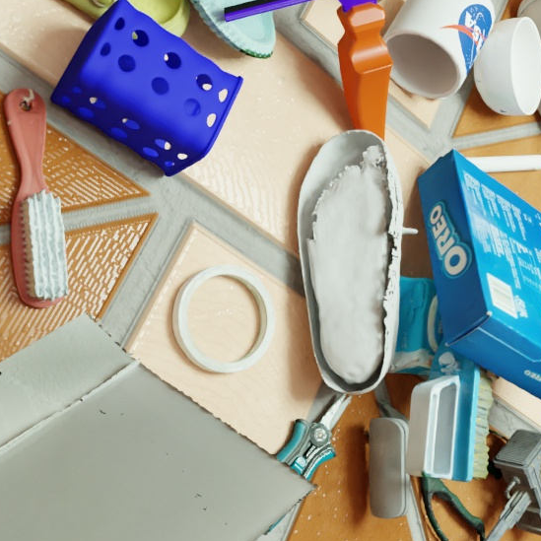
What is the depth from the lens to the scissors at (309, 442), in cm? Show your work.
Edge pixels: (348, 394), (303, 478)
Actual size across the view ≈ 8.4 cm
Apparent size = √((348 - 303)² + (478 - 394)²) = 95 px
Focal length ≈ 900 px
Depth = focal length × actual size / apparent size = 900 × 8.4 / 95 = 79.6 cm
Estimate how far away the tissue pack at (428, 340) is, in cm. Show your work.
Edge pixels: (428, 287), (428, 378)
Actual size across the view ≈ 9.0 cm
Apparent size = 378 - 287 = 91 px
Depth = focal length × actual size / apparent size = 900 × 9.0 / 91 = 89.0 cm
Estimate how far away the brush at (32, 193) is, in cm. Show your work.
Edge pixels: (30, 88), (40, 308)
Actual size across the view ≈ 16.7 cm
Apparent size = √((40 - 30)² + (308 - 88)²) = 220 px
Depth = focal length × actual size / apparent size = 900 × 16.7 / 220 = 68.3 cm
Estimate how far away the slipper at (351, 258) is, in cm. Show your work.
Edge pixels: (351, 130), (351, 395)
Actual size across the view ≈ 24.4 cm
Apparent size = 395 - 130 = 265 px
Depth = focal length × actual size / apparent size = 900 × 24.4 / 265 = 82.9 cm
